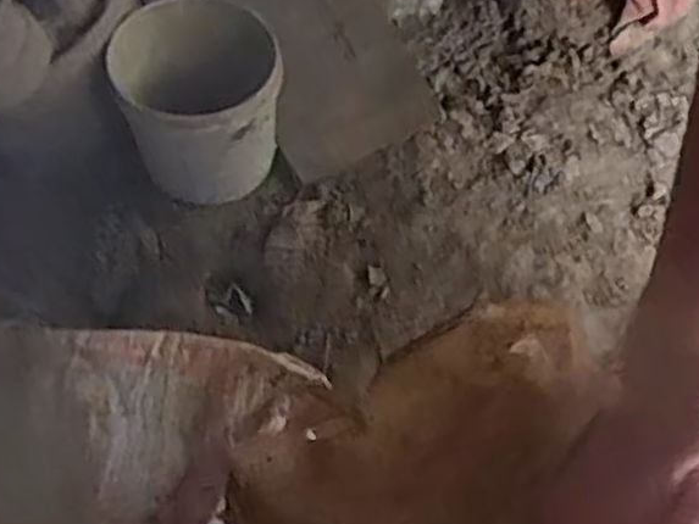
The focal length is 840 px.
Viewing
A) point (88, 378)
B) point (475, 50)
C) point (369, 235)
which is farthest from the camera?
point (475, 50)

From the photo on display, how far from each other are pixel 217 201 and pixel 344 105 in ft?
0.745

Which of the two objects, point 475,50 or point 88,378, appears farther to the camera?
point 475,50

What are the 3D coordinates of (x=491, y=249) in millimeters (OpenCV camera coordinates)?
(178, -16, 1052)

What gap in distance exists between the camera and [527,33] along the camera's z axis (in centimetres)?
116.7

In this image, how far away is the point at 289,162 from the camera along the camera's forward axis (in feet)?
3.643

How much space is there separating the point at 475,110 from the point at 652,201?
266 mm

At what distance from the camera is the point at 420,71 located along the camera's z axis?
1.204 m

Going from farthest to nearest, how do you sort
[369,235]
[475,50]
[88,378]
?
[475,50] > [369,235] > [88,378]

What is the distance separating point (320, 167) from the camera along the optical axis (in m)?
1.115

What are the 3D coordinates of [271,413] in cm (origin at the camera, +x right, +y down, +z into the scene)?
(-8.6, 16.8, 92.8)

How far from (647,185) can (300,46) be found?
50.7 cm

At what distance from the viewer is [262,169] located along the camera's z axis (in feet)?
3.561

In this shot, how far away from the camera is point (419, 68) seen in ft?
3.955

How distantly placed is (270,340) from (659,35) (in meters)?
0.671

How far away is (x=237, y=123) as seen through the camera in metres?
0.985

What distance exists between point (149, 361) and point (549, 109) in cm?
61.9

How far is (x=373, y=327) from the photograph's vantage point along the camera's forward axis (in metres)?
1.005

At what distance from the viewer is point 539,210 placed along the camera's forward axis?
106.8 cm

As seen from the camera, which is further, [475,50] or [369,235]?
[475,50]

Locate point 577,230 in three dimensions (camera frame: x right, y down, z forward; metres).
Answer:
(0.287, -0.039, 1.053)

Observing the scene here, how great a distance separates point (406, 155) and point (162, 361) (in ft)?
1.373
